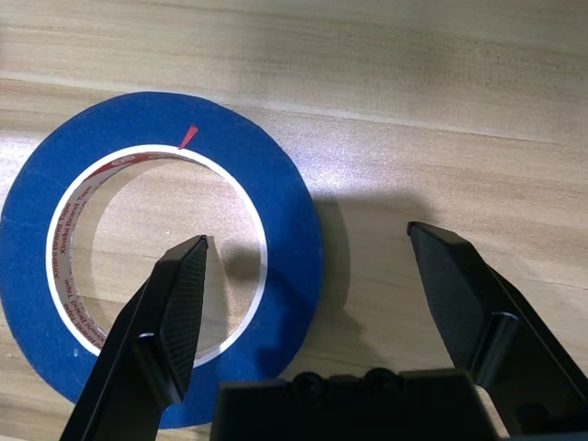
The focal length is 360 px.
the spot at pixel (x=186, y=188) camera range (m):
0.158
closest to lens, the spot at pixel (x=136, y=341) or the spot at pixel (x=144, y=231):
spot at pixel (x=136, y=341)
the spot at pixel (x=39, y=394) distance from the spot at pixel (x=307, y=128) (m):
0.170
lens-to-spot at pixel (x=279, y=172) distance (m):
0.145
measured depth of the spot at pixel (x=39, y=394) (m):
0.161
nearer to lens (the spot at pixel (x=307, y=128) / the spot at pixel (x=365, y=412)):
spot at pixel (x=365, y=412)
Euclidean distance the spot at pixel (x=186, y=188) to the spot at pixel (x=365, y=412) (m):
0.122
